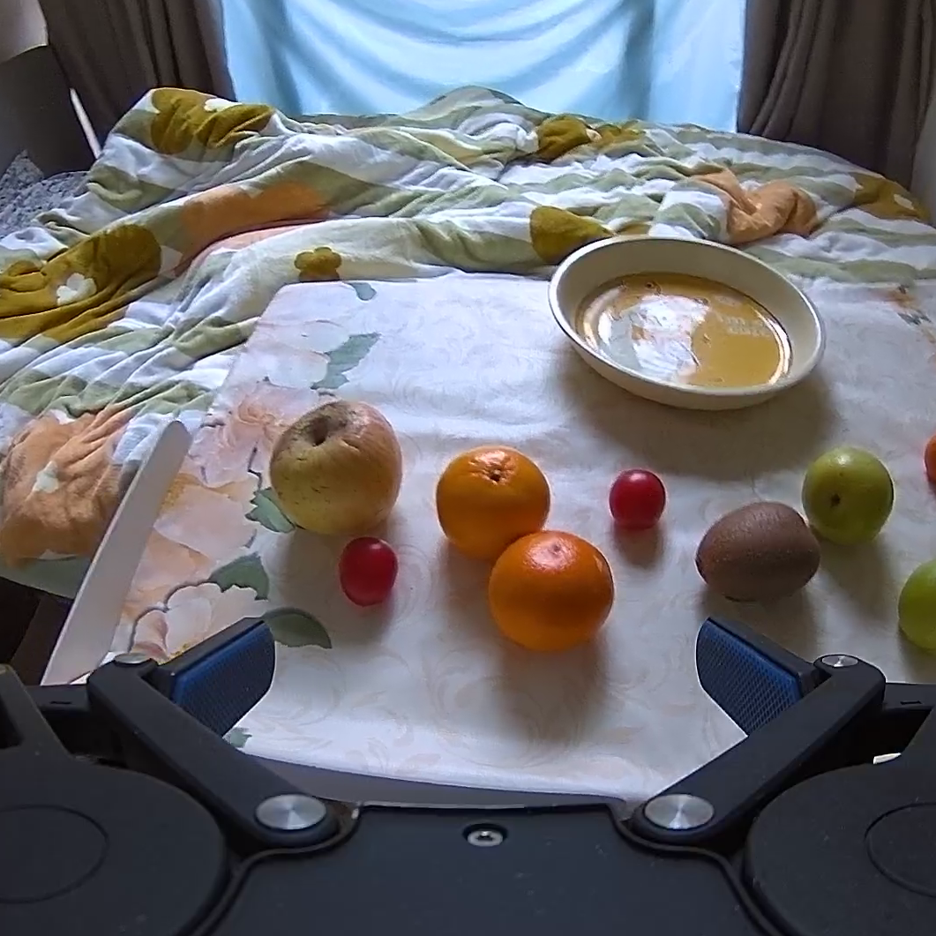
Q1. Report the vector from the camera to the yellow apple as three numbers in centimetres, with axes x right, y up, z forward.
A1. (-7.3, 0.4, 31.5)

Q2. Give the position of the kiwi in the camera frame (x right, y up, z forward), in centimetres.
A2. (13.1, -3.7, 29.6)

